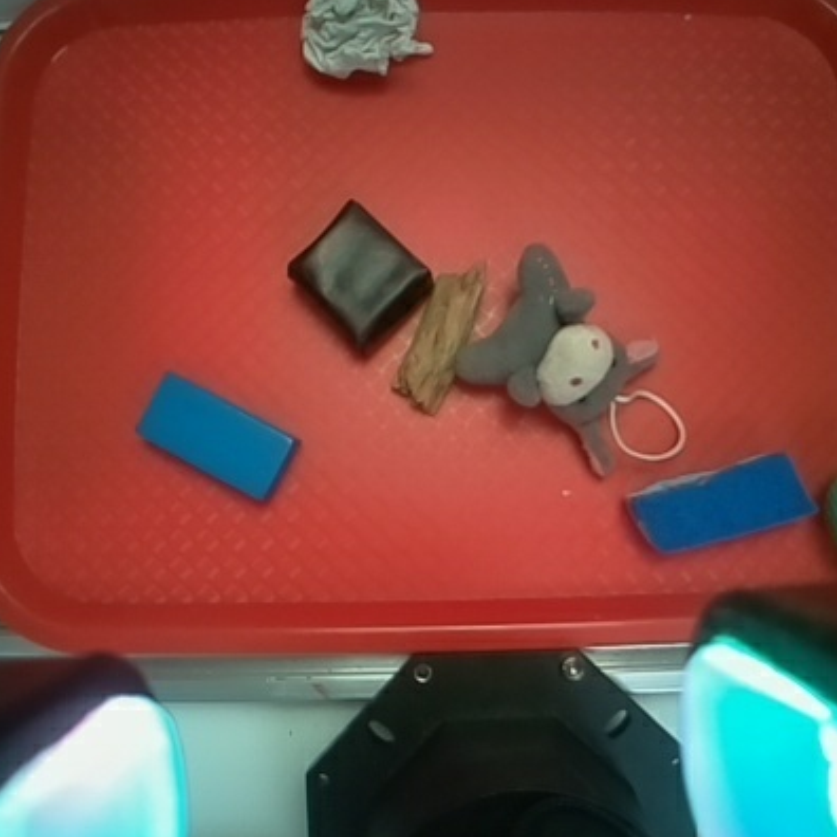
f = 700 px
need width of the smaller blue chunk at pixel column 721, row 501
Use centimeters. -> Around 2.8 cm across.
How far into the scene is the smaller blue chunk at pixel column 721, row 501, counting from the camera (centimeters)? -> It's 27.4 cm away.
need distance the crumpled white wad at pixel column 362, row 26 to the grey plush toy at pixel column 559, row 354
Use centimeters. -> That's roughly 16.4 cm.
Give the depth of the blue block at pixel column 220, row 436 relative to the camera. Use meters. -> Its depth is about 0.279 m.
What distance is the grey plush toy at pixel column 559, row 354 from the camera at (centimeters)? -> Around 27.1 cm.
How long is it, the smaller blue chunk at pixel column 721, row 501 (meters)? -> That's around 0.068 m.
